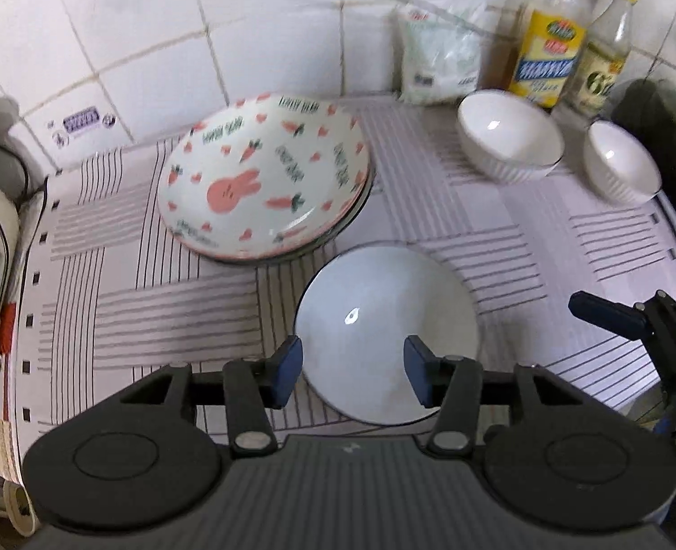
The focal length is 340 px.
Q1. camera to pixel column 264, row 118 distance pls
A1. 0.326 m

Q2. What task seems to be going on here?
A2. The gripper seems to be handling or reaching for a plate among the dishes.

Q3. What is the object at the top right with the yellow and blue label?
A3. A bottle.

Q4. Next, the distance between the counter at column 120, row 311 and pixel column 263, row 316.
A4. 0.151 m

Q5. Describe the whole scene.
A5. A robot gripper with blue-tipped fingers is held over a plain white plate on a surface with a striped pattern. Behind it are a patterned plate with a pink rabbit, two white bowls, a plastic bag and some bottles. White tiles cover the wall at the back, and part of another dark device shows at the right edge.

